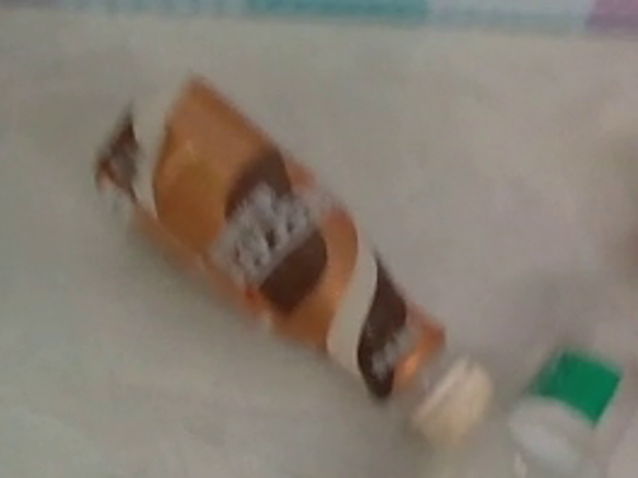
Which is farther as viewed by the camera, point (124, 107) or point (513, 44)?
point (513, 44)

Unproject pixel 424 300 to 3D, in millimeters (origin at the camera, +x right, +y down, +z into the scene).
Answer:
(44, 26, 393)

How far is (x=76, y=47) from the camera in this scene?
1.478 feet

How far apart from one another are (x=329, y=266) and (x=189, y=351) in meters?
0.072

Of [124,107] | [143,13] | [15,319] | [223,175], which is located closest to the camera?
[223,175]

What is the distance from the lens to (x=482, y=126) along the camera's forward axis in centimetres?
44.5

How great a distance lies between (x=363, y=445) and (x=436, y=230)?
10.4 cm

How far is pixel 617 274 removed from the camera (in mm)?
407

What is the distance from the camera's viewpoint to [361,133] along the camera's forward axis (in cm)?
43.7

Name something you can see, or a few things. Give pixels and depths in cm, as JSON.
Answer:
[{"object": "brown-label bottle", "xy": [271, 240], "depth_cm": 33.8}]

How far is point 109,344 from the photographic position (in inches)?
14.70

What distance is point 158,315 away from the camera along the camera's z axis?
1.250ft

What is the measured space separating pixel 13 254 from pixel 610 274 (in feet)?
0.803

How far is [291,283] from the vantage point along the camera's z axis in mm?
339

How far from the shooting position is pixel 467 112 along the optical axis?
449mm

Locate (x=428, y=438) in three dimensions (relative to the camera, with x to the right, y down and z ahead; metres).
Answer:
(0.041, 0.074, 0.349)

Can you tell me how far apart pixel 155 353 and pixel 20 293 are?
2.22 inches

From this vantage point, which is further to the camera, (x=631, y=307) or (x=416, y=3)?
(x=416, y=3)
